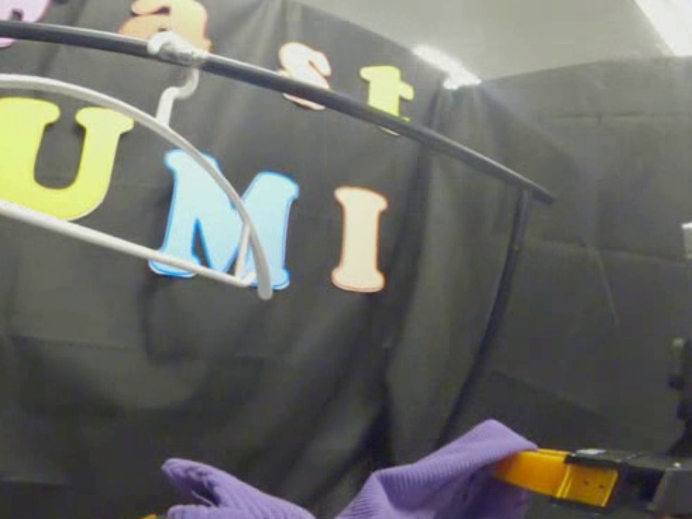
Tell me the distance from the viewpoint to the point at <470, 234>. A rough figure will do.
1323 mm

What's the depth to the point at <219, 461>? A rough figure will do.
982 mm

Measure how much further back the point at <501, 113> is relative to the point at <227, 35>. A rough figure will do.
316 mm

How far off is the point at <26, 412> from whoever took this picture? A rough figure will do.
705 mm

Estimate the distance that separates the point at <470, 234> and the point at <219, 461>. A rough figure will do.
989 mm

How far away does the point at <423, 415> sit from the point where this was shot? A rough figure will do.
1195 mm

Could you tell me how far apart the point at <501, 113> and the point at <423, 415> really are? A rough figure will do.
1067 mm

I'd like to know the distance between the point at <279, 401> and the point at <227, 35>. A rough figure will do.
1105 mm

